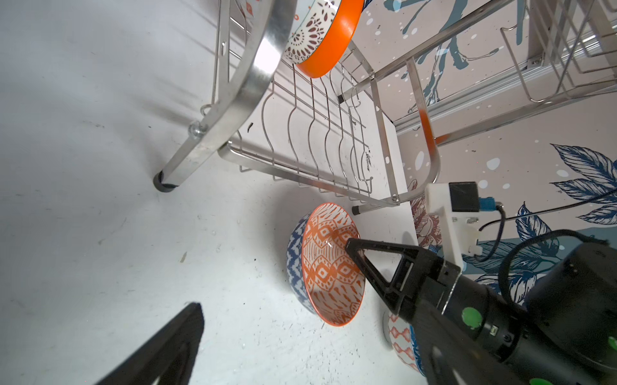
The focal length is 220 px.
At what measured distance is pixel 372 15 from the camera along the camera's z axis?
48.8 cm

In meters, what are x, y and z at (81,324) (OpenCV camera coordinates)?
(-0.130, 0.073, 0.124)

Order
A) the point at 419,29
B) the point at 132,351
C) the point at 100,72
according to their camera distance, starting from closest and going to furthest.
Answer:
the point at 132,351 → the point at 100,72 → the point at 419,29

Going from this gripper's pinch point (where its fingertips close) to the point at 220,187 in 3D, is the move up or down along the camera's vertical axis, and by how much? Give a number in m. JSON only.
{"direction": "up", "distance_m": 0.051}

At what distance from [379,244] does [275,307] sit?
0.126m

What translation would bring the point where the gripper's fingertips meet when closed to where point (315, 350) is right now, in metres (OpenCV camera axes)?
(0.010, 0.127, 0.158)

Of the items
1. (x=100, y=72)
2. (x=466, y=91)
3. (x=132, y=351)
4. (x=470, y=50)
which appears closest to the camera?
(x=132, y=351)

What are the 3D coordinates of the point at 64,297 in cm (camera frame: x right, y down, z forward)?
(-13.6, 5.7, 12.1)

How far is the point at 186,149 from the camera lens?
133 mm

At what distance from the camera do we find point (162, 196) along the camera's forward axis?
170mm

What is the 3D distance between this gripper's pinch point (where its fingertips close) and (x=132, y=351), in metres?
0.127

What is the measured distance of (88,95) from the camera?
14.9 cm

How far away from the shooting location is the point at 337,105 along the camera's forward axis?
44.6 cm

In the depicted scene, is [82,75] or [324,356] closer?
[82,75]

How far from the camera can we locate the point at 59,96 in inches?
5.45

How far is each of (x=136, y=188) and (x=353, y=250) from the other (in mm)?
208

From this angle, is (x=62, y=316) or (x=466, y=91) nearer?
(x=62, y=316)

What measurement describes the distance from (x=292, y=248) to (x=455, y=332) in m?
0.151

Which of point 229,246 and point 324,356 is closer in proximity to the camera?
point 229,246

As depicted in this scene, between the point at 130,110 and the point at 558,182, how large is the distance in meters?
0.855

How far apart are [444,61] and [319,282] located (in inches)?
26.58

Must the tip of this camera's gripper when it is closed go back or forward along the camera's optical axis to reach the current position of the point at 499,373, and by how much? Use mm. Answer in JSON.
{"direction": "back", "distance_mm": 35}

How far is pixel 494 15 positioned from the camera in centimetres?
50.6

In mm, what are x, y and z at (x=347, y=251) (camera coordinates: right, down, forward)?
(46, 68, 250)

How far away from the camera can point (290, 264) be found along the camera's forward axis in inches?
8.19

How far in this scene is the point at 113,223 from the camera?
5.68 inches

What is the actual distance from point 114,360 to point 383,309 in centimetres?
38.9
